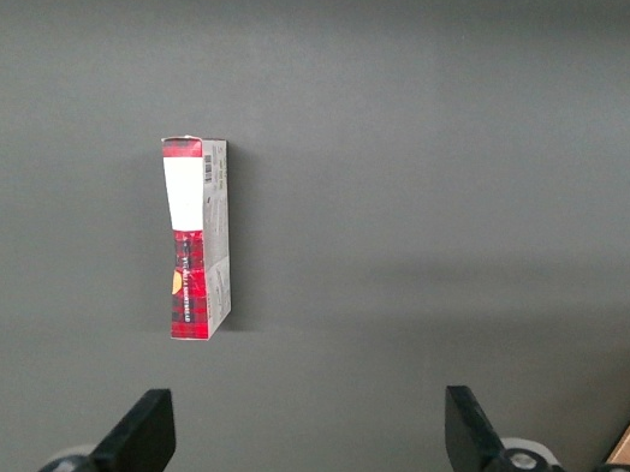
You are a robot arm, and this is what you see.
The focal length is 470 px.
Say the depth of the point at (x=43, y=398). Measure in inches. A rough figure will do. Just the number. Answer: 24
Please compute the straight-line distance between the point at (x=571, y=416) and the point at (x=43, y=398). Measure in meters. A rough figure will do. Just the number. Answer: 0.68
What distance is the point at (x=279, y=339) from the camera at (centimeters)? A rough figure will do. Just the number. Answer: 58
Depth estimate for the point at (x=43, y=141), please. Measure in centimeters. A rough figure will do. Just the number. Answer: 54
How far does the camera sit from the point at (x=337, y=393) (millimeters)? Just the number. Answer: 586
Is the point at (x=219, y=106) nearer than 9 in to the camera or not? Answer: No
